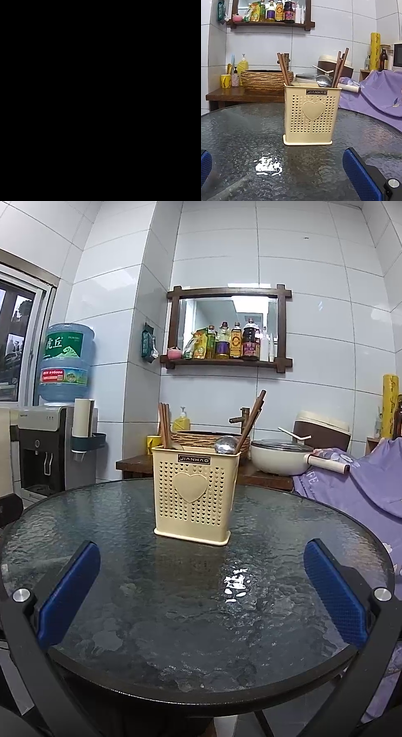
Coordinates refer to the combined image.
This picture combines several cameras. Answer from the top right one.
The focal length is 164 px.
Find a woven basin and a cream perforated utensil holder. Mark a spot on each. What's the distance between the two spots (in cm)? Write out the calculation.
Woven basin: at (266, 81), depth ≈ 102.8 cm
Cream perforated utensil holder: at (311, 116), depth ≈ 39.9 cm
Gap in the image plane ≈ 23.0 cm
Depth gap = 102.8 - 39.9 = 62.9 cm
Distance = sqrt(gap in the image plane^2 + depth gap^2) = sqrt(23.0^2 + 62.9^2) = 67.0 cm
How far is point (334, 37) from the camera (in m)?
1.373
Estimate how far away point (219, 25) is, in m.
1.126
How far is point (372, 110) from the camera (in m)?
0.876
